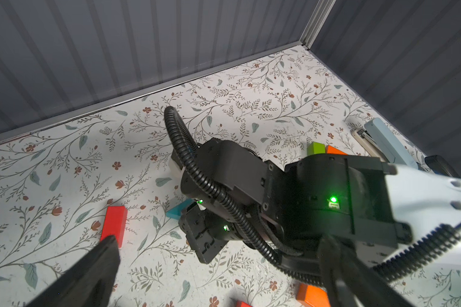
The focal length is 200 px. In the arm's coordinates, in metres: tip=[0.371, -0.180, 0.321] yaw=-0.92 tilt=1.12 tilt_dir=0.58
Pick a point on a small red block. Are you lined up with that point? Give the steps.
Small red block: at (115, 218)
Going straight down, the gripper lands at: (192, 279)
Gap right in the picture ≈ -0.135 m
Gap up in the picture ≈ 0.078 m
Picture right, in the arm's axes = (cos(yaw), sin(yaw)) = (cos(-0.92), sin(-0.92)) = (0.606, -0.796)
Picture up, in the arm's axes = (-sin(yaw), cos(yaw)) = (0.796, 0.606)
Move = gap right × picture right + gap up × picture up = -0.135 × (0.606, -0.796) + 0.078 × (0.796, 0.606) = (-0.020, 0.155) m
New position = tip + move = (0.371, -0.180) + (-0.020, 0.155) = (0.351, -0.025) m
Distance to move = √((-0.020)² + 0.155²) = 0.156 m
Lined up (within 0.02 m)? 0.156 ≥ 0.02, so no
